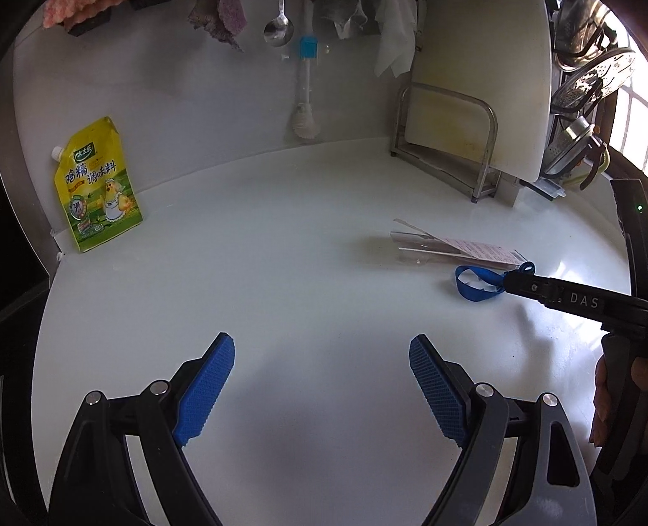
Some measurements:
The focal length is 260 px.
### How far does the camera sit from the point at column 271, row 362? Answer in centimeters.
Estimated at 17.4 centimeters.

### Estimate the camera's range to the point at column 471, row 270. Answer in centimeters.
23.4 centimeters.

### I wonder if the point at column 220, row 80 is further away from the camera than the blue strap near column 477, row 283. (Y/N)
Y.

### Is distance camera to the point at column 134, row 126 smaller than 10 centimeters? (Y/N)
N.

